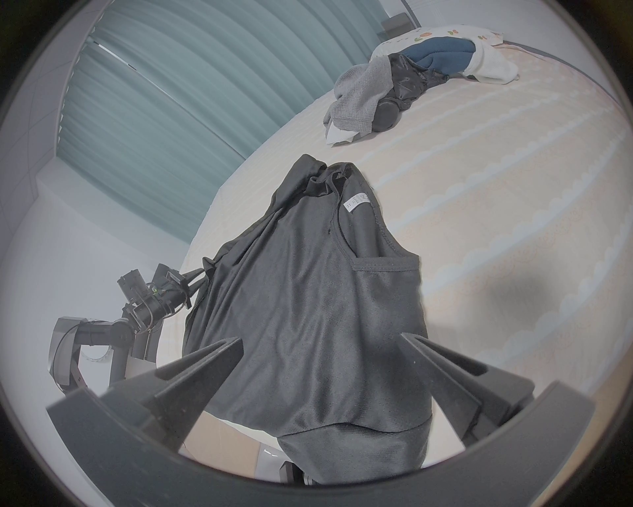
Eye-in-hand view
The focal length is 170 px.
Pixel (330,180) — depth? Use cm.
about 24 centimeters
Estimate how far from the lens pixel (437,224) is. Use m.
about 0.15 meters
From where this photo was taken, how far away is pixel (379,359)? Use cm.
about 12 centimeters
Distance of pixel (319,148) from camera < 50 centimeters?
yes
